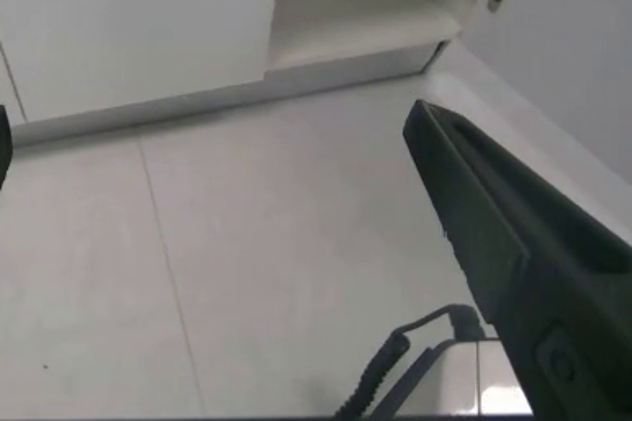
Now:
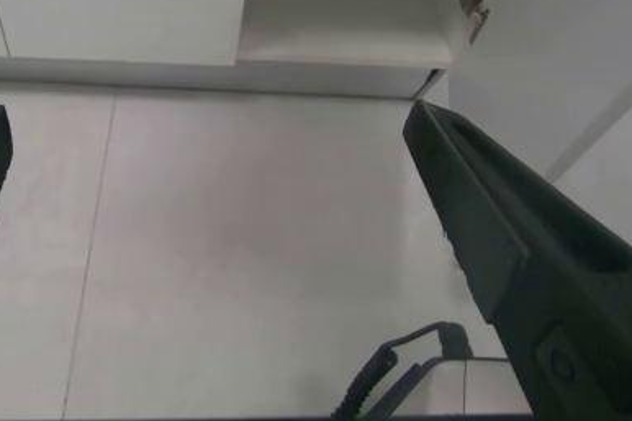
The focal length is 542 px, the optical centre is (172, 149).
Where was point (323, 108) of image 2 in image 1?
[344, 101]
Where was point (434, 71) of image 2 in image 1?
[442, 42]
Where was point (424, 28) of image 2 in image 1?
[423, 3]
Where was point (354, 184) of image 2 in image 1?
[403, 169]
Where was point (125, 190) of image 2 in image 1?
[189, 235]
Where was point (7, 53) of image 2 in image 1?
[24, 119]
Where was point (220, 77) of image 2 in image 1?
[240, 93]
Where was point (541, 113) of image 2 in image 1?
[581, 65]
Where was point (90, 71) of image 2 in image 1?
[107, 117]
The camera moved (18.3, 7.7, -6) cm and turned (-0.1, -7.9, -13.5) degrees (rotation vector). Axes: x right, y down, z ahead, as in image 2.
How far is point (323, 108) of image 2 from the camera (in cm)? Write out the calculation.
In image 1: (344, 101)
Lens distortion: small
Corrected for the turn = (344, 101) rotated by (0.1, 7.9, 13.5) degrees = (437, 150)
Disparity in x = 437 − 323 = 114 px
Pixels from centre = 437 − 172 = 265 px
Depth = (focal length × move right − pixels from centre × move ahead) / disparity = (542 × 18.3 − 265 × (-6)) / 114 = (9918.6 − (-1590)) / 114 = 11508.6 / 114 = 101.0 cm
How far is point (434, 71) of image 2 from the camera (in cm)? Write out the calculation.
In image 1: (442, 42)
Lens distortion: small
Corrected for the turn = (442, 42) rotated by (0.1, 7.9, 13.5) degrees = (562, 113)
Disparity in x = 562 − 434 = 128 px
Pixels from centre = 562 − 172 = 390 px
Depth = (focal length × move right − pixels from centre × move ahead) / disparity = (542 × 18.3 − 390 × (-6)) / 128 = (9918.6 − (-2340)) / 128 = 12258.6 / 128 = 95.8 cm
